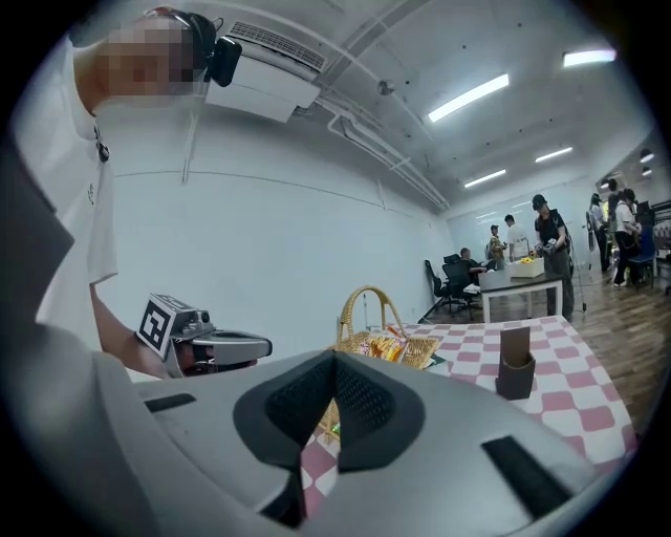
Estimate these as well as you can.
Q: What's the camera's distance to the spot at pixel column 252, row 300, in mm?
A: Approximately 1050 mm
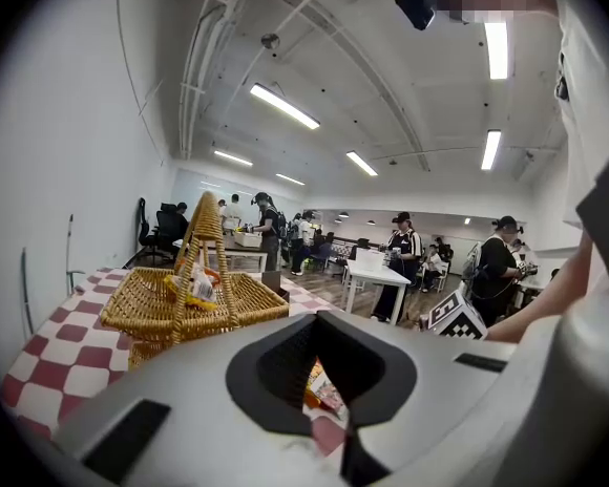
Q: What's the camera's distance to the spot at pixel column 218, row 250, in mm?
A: Approximately 137 mm
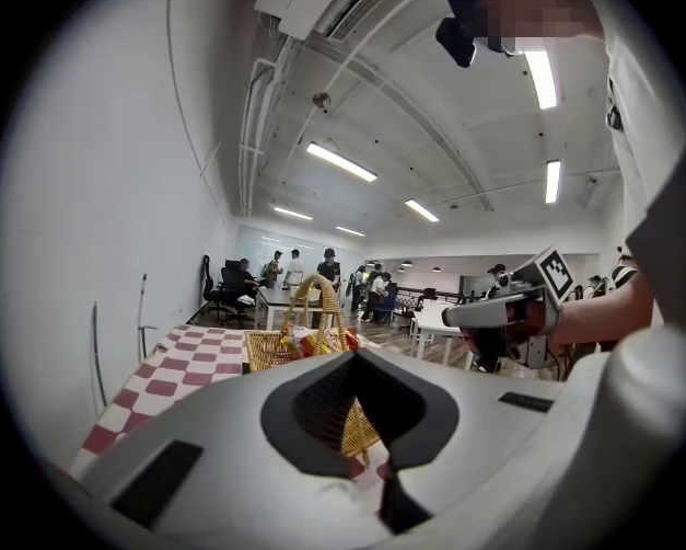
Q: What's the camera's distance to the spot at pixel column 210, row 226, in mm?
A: Approximately 2506 mm
